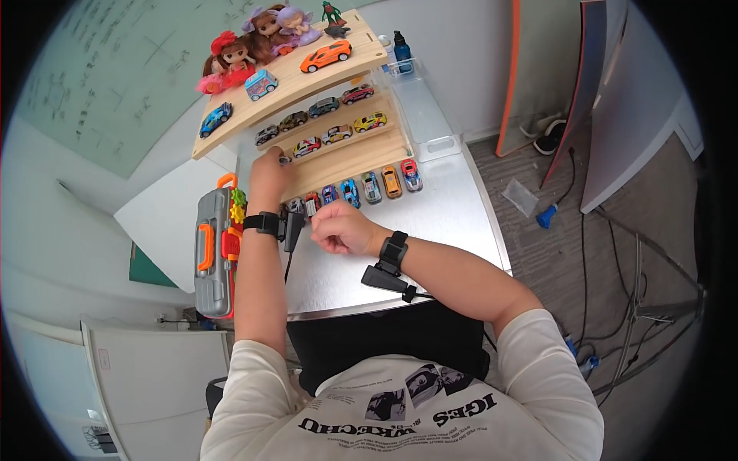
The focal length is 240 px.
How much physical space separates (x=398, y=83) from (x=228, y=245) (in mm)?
569

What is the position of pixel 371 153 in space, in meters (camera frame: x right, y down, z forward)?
(0.036, -0.161, 0.473)

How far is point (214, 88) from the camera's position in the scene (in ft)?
1.017

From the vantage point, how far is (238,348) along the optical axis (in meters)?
0.290

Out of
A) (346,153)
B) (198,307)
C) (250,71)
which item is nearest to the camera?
(250,71)

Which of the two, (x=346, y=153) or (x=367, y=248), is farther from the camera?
(x=346, y=153)

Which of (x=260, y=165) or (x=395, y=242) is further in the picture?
(x=260, y=165)

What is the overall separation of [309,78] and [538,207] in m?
1.206

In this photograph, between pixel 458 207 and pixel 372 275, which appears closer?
pixel 372 275

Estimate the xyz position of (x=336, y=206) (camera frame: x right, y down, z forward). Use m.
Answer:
(-0.027, -0.037, 0.361)

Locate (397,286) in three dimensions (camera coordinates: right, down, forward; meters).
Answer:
(0.067, 0.085, 0.350)

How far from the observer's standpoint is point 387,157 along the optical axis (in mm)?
466

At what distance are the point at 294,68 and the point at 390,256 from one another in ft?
1.017

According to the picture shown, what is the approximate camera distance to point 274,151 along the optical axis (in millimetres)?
420

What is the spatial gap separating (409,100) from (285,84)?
0.360m

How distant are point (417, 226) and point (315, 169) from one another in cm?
25.3

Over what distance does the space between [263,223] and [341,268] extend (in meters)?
0.168

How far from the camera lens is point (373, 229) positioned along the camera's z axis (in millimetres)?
355

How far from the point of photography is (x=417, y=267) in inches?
13.22

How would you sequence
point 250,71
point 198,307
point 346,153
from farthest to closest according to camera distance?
point 346,153 > point 198,307 > point 250,71

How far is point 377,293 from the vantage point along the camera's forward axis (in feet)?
1.316

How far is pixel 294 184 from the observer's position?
520 millimetres

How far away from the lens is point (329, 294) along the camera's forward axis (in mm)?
433
